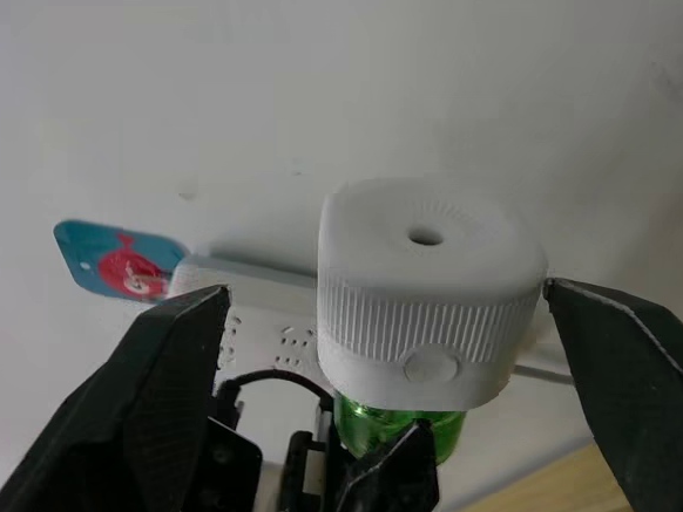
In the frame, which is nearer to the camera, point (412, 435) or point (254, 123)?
point (412, 435)

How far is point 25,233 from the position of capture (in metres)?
0.28

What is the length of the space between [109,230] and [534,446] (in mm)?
418

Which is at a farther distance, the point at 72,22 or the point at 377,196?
the point at 72,22

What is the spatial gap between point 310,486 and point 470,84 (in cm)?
17.2

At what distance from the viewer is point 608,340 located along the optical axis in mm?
78

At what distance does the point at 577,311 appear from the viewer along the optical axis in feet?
0.28

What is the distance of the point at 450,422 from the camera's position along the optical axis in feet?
0.39

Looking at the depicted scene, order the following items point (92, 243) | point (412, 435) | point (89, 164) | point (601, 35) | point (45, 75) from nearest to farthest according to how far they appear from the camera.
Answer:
point (412, 435), point (601, 35), point (45, 75), point (89, 164), point (92, 243)

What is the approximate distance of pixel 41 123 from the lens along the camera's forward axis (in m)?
0.21

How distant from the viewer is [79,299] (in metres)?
0.33

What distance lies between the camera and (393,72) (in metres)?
0.17

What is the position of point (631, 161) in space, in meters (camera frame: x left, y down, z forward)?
(-0.123, -0.040, 0.190)

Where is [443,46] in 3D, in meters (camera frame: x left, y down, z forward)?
(-0.037, -0.077, 0.166)

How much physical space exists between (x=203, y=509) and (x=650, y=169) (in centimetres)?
23.0

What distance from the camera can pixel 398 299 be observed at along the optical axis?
87 millimetres

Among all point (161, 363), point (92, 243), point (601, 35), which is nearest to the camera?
point (161, 363)

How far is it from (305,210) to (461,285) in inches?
6.38

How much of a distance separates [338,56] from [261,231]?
0.366ft

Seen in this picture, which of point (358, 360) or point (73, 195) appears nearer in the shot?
point (358, 360)

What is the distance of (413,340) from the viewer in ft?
0.30

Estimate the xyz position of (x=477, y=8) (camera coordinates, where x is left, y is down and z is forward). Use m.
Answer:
(-0.047, -0.085, 0.154)

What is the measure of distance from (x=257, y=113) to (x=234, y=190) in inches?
1.96
